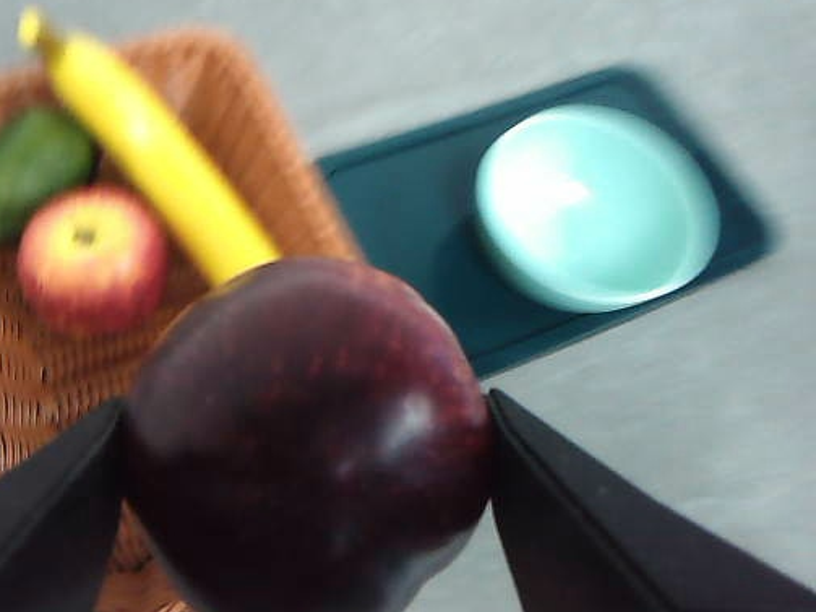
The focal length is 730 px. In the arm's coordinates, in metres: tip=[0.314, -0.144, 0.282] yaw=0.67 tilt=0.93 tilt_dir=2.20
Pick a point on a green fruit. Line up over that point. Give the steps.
Green fruit: pixel (26, 166)
Where the gripper would land: (314, 415)
Error right in the picture ≈ -0.132 m
Error up in the picture ≈ 0.189 m
Picture right, in the arm's axes = (cos(yaw), sin(yaw)) = (cos(0.67), sin(0.67)) = (0.784, 0.621)
Picture up, in the arm's axes = (-sin(yaw), cos(yaw)) = (-0.621, 0.784)
Move = error right × picture right + error up × picture up = -0.132 × (0.784, 0.621) + 0.189 × (-0.621, 0.784) = (-0.221, 0.066) m
New position = tip + move = (0.314, -0.144) + (-0.221, 0.066) = (0.093, -0.078) m
Length of the move = √((-0.221)² + 0.066²) = 0.231 m
Already lined up (within 0.02 m)? 0.231 ≥ 0.02, so no
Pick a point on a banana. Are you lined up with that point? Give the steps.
Banana: pixel (159, 158)
Where the gripper would land: (314, 415)
Error right in the picture ≈ -0.068 m
Error up in the picture ≈ 0.201 m
Picture right, in the arm's axes = (cos(yaw), sin(yaw)) = (cos(0.67), sin(0.67)) = (0.784, 0.621)
Picture up, in the arm's axes = (-sin(yaw), cos(yaw)) = (-0.621, 0.784)
Move = error right × picture right + error up × picture up = -0.068 × (0.784, 0.621) + 0.201 × (-0.621, 0.784) = (-0.178, 0.115) m
New position = tip + move = (0.314, -0.144) + (-0.178, 0.115) = (0.136, -0.029) m
Length of the move = √((-0.178)² + 0.115²) = 0.212 m
Lined up (within 0.02 m)? 0.212 ≥ 0.02, so no
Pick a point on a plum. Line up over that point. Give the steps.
Plum: pixel (312, 440)
Where the gripper would land: (314, 415)
Error right in the picture ≈ -0.002 m
Error up in the picture ≈ -0.012 m
Picture right, in the arm's axes = (cos(yaw), sin(yaw)) = (cos(0.67), sin(0.67)) = (0.784, 0.621)
Picture up, in the arm's axes = (-sin(yaw), cos(yaw)) = (-0.621, 0.784)
Move = error right × picture right + error up × picture up = -0.002 × (0.784, 0.621) + (-0.012) × (-0.621, 0.784) = (0.006, -0.011) m
New position = tip + move = (0.314, -0.144) + (0.006, -0.011) = (0.320, -0.155) m
Length of the move = √(0.006² + (-0.011)²) = 0.013 m
Already lined up (within 0.02 m)? 0.013 < 0.02, so yes
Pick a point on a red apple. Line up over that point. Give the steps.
Red apple: pixel (90, 258)
Where the gripper would land: (314, 415)
Error right in the picture ≈ -0.091 m
Error up in the picture ≈ 0.132 m
Picture right, in the arm's axes = (cos(yaw), sin(yaw)) = (cos(0.67), sin(0.67)) = (0.784, 0.621)
Picture up, in the arm's axes = (-sin(yaw), cos(yaw)) = (-0.621, 0.784)
Move = error right × picture right + error up × picture up = -0.091 × (0.784, 0.621) + 0.132 × (-0.621, 0.784) = (-0.153, 0.047) m
New position = tip + move = (0.314, -0.144) + (-0.153, 0.047) = (0.161, -0.097) m
Length of the move = √((-0.153)² + 0.047²) = 0.160 m
Already lined up (within 0.02 m)? 0.160 ≥ 0.02, so no
